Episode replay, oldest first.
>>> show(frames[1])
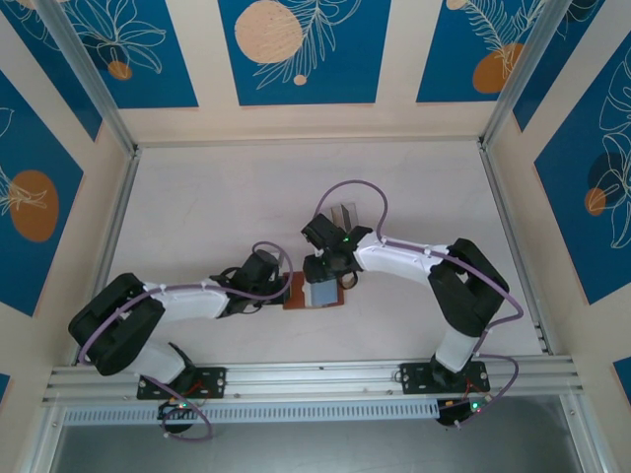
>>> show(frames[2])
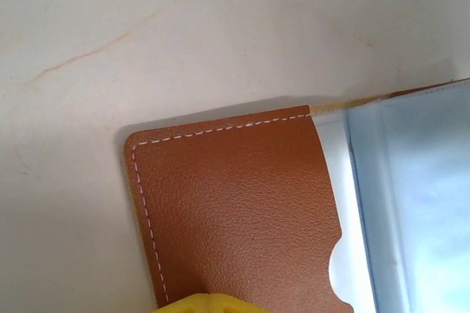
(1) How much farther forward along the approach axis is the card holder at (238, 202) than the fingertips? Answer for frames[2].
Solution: Something like 0.018 m.
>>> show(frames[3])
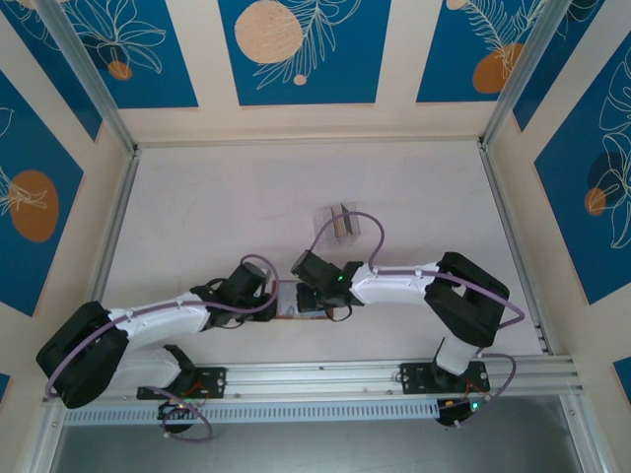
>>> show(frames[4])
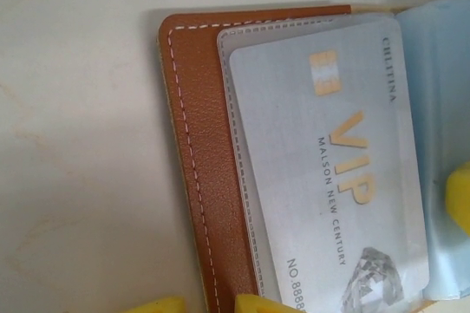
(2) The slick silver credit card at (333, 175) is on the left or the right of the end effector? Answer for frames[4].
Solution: It's right for the slick silver credit card at (333, 175).
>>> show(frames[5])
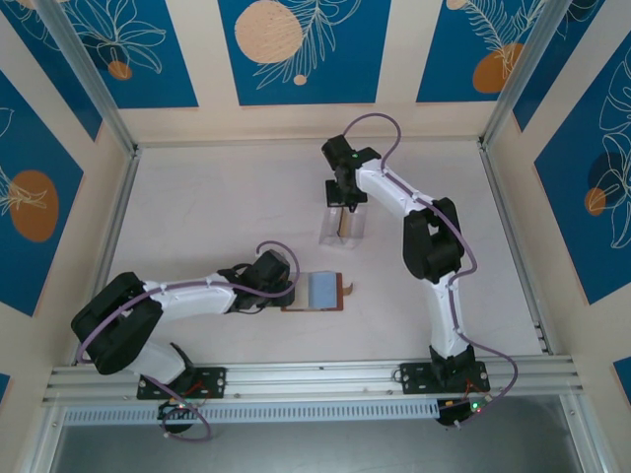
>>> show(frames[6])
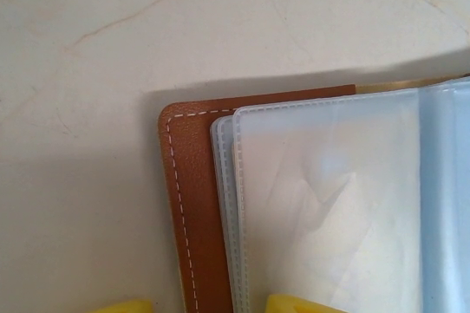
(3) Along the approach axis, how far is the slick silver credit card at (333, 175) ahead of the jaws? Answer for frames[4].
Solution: Roughly 0.021 m.
